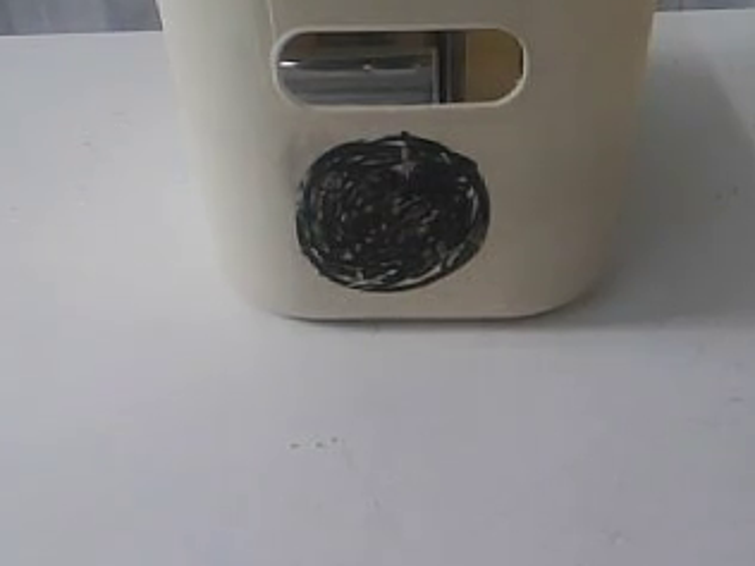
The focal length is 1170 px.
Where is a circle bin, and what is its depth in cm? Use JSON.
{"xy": [467, 206], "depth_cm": 40.5}
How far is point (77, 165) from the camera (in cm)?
56.3
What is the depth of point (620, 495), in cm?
36.2
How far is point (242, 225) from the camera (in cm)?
42.4
